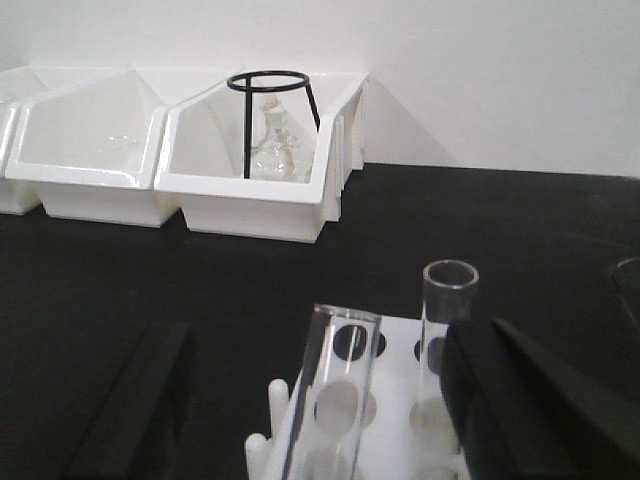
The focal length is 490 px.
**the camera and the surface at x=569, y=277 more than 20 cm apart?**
Yes

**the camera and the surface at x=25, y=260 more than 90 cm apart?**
No

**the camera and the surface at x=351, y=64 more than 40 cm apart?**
Yes

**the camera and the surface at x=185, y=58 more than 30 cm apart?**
Yes

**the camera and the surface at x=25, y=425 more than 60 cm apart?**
No

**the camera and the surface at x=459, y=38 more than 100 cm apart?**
No

